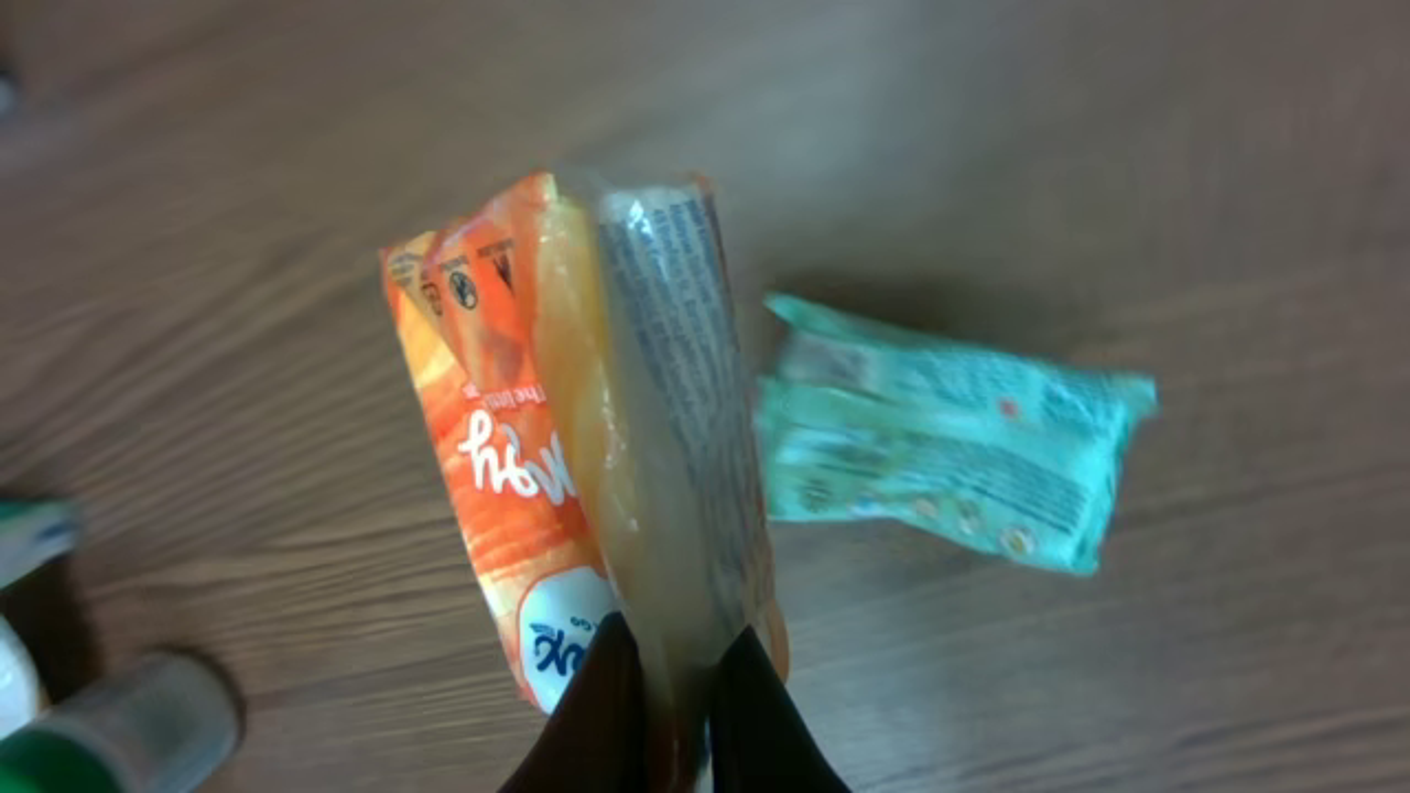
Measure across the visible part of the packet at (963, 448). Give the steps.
Physical span ≈ 11.3 cm
Edges: (764, 403), (1116, 483)
Apparent span = sqrt((1116 - 764)^2 + (483 - 403)^2) = 361 px
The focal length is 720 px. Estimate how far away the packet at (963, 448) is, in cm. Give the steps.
Distance = focal length * physical span / apparent span = 720 * 11.3 / 361 = 22.5 cm
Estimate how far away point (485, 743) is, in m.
0.331
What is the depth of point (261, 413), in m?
0.313
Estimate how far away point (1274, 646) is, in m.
0.256
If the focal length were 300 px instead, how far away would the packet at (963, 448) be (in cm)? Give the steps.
Distance = focal length * physical span / apparent span = 300 * 11.3 / 361 = 9.4 cm
